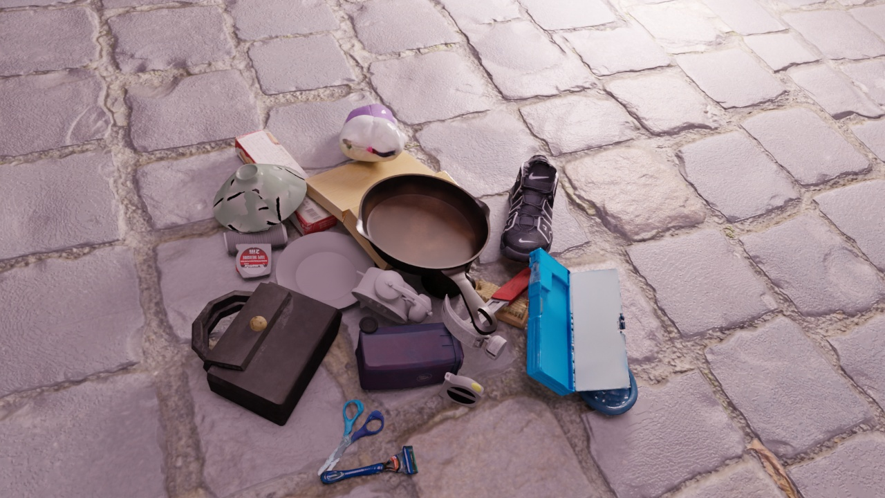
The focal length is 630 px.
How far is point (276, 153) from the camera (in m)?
1.22
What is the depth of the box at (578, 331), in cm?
105.5
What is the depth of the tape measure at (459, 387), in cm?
100.0
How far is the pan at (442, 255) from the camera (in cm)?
105.9
